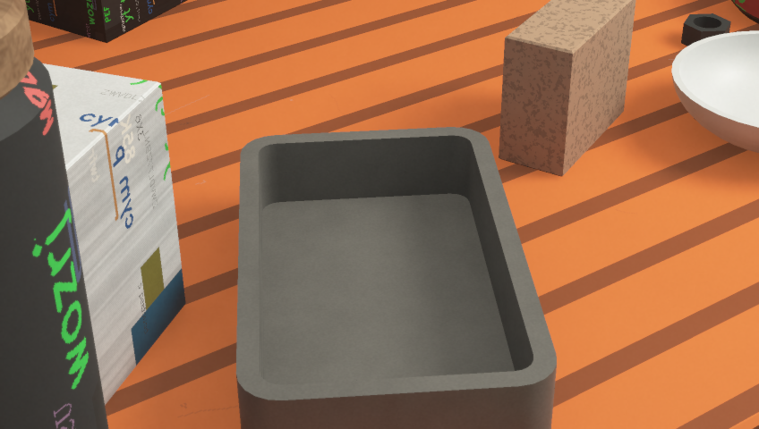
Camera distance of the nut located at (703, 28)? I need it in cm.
57.7
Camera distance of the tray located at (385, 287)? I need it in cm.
42.2
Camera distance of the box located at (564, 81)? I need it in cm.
46.5
